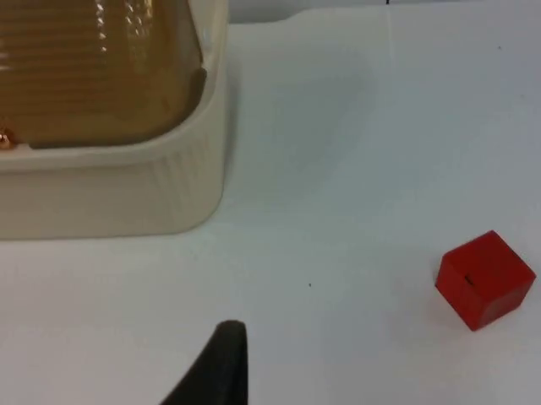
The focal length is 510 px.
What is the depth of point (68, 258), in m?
0.501
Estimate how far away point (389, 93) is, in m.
0.612
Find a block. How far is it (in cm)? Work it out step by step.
Position in the image: (485, 280)
Endpoints: (451, 305), (515, 252)
Size in the image = sqrt((515 - 451)^2 + (305 - 252)^2) = 83 px
True size: about 6.5 cm
Depth = focal length * true size / size in the image = 510 * 6.5 / 83 = 39.9 cm
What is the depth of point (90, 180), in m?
0.428
